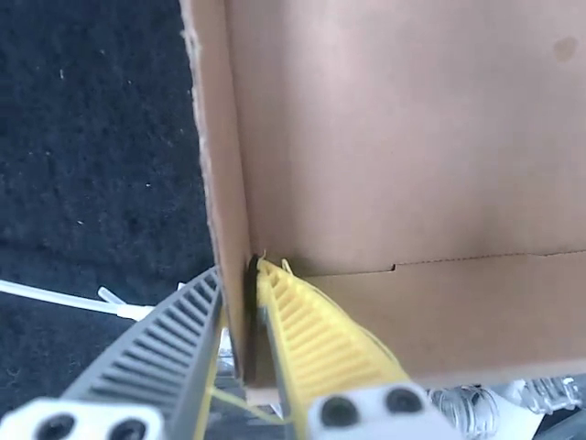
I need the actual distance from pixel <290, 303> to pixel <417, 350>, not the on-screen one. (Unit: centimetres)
I get 4 cm.
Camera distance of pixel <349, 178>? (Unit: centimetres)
The depth is 13 cm.
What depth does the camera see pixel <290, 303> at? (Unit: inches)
4 in, roughly.
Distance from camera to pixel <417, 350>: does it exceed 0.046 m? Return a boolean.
True
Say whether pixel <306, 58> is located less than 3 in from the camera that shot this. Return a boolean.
False
